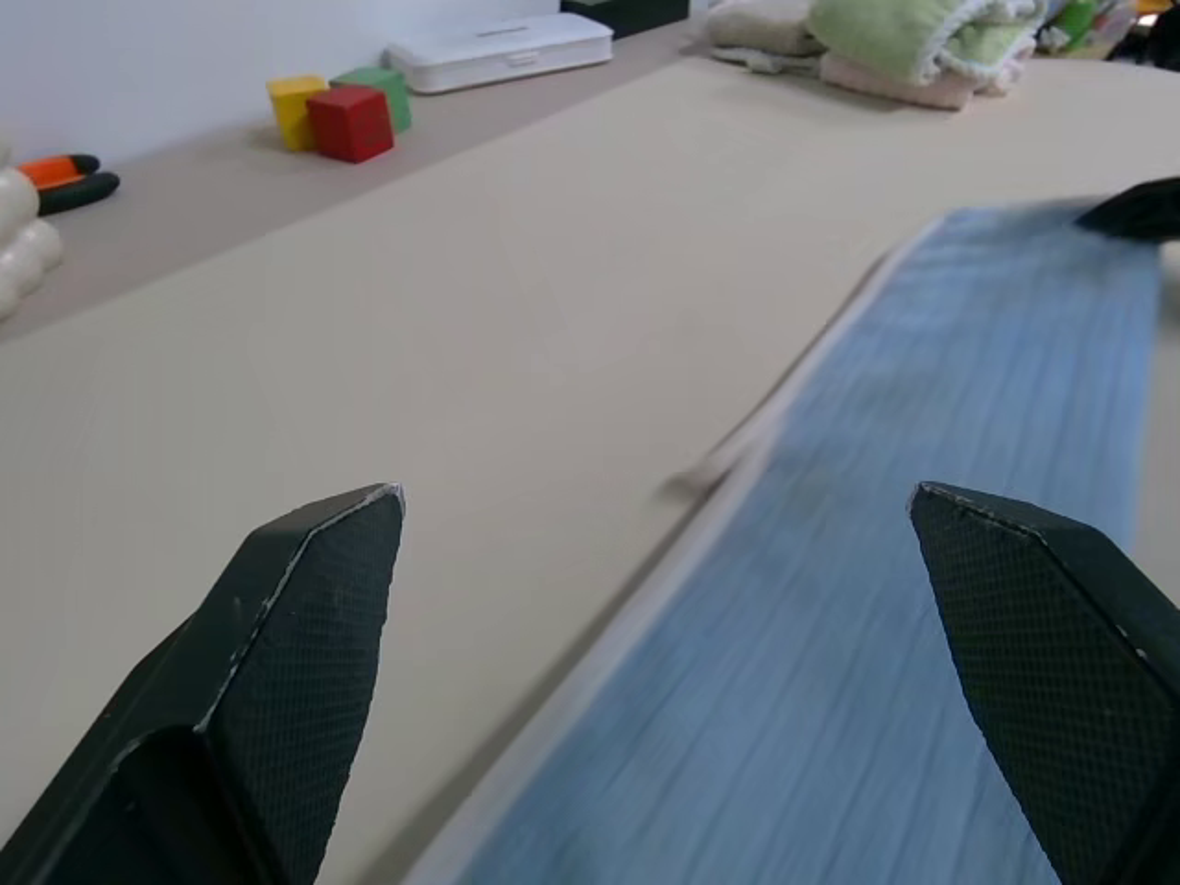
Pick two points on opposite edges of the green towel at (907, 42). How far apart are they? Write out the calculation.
Physical size ~ 16.8 cm
Opposite edges: (821, 42), (1031, 42)
Size in the image = 1031 - 821 = 210 px
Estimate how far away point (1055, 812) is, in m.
0.070
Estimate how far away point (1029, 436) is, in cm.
24.7
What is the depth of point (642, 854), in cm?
14.9
